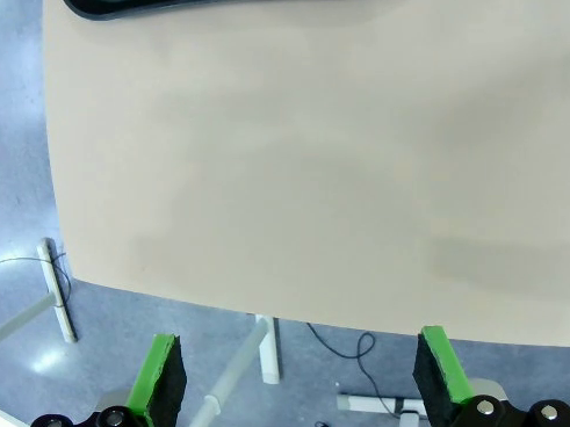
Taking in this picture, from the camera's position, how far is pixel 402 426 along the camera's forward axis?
1.256 metres

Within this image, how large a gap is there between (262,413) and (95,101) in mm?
1479

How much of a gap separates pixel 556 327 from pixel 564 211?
0.078m

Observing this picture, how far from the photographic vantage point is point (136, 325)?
152.5 cm

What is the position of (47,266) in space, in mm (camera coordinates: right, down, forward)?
(-991, 212, 1549)

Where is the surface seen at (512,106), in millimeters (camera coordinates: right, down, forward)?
(122, -59, 199)

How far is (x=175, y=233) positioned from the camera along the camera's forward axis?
0.289 m

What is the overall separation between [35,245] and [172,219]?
164.1cm

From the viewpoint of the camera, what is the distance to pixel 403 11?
203 millimetres

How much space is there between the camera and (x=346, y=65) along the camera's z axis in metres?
0.222

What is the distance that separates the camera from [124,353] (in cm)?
159.7

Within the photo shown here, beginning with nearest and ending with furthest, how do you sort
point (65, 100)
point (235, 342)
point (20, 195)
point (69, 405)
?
1. point (65, 100)
2. point (235, 342)
3. point (20, 195)
4. point (69, 405)

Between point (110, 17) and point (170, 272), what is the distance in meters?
0.184

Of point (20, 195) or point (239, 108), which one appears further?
point (20, 195)

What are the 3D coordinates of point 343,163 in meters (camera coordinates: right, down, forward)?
(0.033, -0.029, 0.238)

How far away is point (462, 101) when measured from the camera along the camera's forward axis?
0.682 ft

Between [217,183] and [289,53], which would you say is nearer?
[289,53]

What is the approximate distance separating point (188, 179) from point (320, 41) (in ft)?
0.402

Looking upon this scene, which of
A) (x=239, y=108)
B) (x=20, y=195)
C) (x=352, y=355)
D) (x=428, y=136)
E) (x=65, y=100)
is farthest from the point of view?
(x=20, y=195)

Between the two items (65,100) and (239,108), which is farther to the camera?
(65,100)

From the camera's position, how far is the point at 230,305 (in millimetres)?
293

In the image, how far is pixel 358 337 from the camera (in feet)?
4.171

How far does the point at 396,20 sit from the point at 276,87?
78 mm
